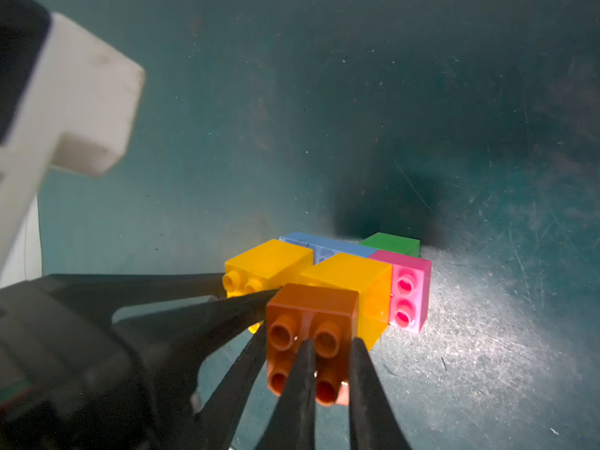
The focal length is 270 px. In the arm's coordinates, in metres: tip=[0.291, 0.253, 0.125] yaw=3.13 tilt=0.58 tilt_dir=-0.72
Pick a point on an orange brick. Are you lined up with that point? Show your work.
Orange brick: pixel (309, 313)
Going straight down, the gripper lands at: (325, 358)
Gap right in the image ≈ -0.004 m
Gap up in the image ≈ 0.016 m
Image right, in the arm's axes = (cos(yaw), sin(yaw)) = (cos(3.13), sin(3.13)) = (-1.000, 0.012)
Image up, in the arm's axes = (-sin(yaw), cos(yaw)) = (-0.012, -1.000)
Move = gap right * image right + gap up * image up = -0.004 * (-1.000, 0.012) + 0.016 * (-0.012, -1.000) = (0.004, -0.016) m
New position = tip + move = (0.291, 0.253) + (0.004, -0.016) = (0.295, 0.237) m
Distance to move = sqrt(0.004^2 + (-0.016)^2) = 0.016 m
Lined up (within 0.02 m)? 0.016 < 0.02, so yes
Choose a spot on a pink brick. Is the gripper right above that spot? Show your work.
Pink brick: pixel (410, 289)
Going straight down, the gripper lands at: (325, 358)
Gap right in the image ≈ 0.020 m
Gap up in the image ≈ 0.007 m
Image right, in the arm's axes = (cos(yaw), sin(yaw)) = (cos(3.13), sin(3.13)) = (-1.000, 0.012)
Image up, in the arm's axes = (-sin(yaw), cos(yaw)) = (-0.012, -1.000)
Move = gap right * image right + gap up * image up = 0.020 * (-1.000, 0.012) + 0.007 * (-0.012, -1.000) = (-0.020, -0.007) m
New position = tip + move = (0.291, 0.253) + (-0.020, -0.007) = (0.271, 0.246) m
Distance to move = sqrt((-0.020)^2 + (-0.007)^2) = 0.021 m
Lined up (within 0.02 m)? 0.021 >= 0.02, so no
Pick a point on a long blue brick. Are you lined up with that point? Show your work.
Long blue brick: pixel (325, 247)
Going straight down, the gripper lands at: (325, 358)
Gap right in the image ≈ -0.030 m
Gap up in the image ≈ 0.019 m
Image right, in the arm's axes = (cos(yaw), sin(yaw)) = (cos(3.13), sin(3.13)) = (-1.000, 0.012)
Image up, in the arm's axes = (-sin(yaw), cos(yaw)) = (-0.012, -1.000)
Move = gap right * image right + gap up * image up = -0.030 * (-1.000, 0.012) + 0.019 * (-0.012, -1.000) = (0.030, -0.019) m
New position = tip + move = (0.291, 0.253) + (0.030, -0.019) = (0.321, 0.234) m
Distance to move = sqrt(0.030^2 + (-0.019)^2) = 0.036 m
Lined up (within 0.02 m)? 0.036 >= 0.02, so no
